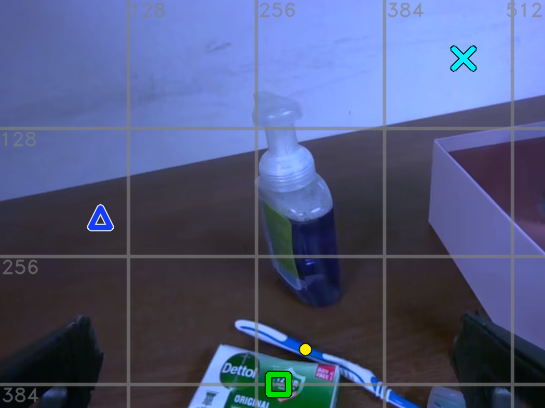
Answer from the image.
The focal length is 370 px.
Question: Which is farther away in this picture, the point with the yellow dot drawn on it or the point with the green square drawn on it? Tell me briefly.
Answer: The point with the yellow dot drawn on it, I'd say.

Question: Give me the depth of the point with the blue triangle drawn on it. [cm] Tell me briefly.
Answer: The depth is 53.2 cm.

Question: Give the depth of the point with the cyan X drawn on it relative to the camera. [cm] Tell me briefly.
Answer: The depth is 57.1 cm.

